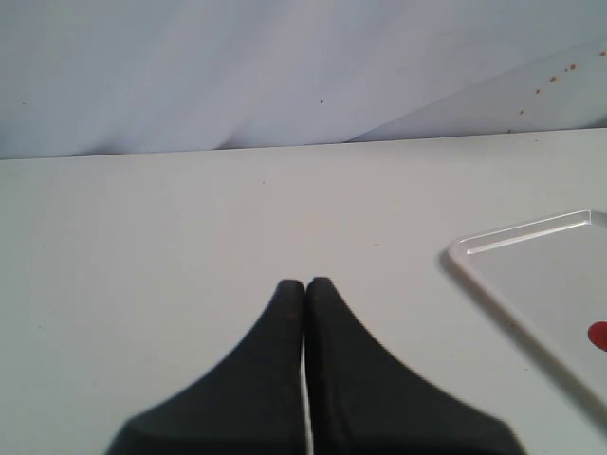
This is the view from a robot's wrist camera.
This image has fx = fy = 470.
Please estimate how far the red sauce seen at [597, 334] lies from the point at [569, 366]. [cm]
5.0 centimeters.
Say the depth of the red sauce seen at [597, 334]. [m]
0.354 meters.
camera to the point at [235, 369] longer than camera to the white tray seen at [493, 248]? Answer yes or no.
No.
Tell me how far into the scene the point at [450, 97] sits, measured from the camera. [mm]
677 millimeters.
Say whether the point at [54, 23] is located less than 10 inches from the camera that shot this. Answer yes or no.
No.
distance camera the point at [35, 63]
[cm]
59.7 centimeters.
